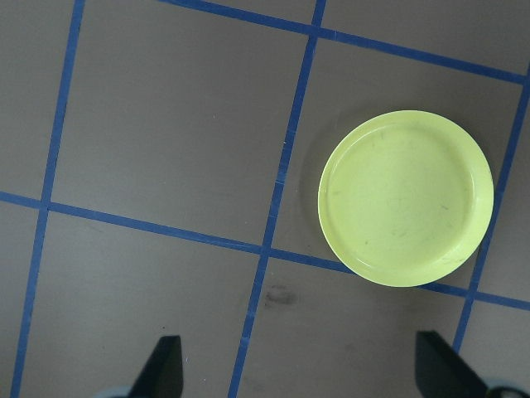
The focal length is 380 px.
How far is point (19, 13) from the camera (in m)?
0.390
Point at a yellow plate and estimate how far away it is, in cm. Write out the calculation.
Pixel: (406, 190)
Opposite edges: (318, 198), (493, 198)
Span in pixels = 493 - 318 = 175 px
Real span ~ 18.5 cm
Distance from the camera = focal length * real span / span in pixels = 380 * 18.5 / 175 = 40.2 cm
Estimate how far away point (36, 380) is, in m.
0.434
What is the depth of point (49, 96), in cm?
39.9
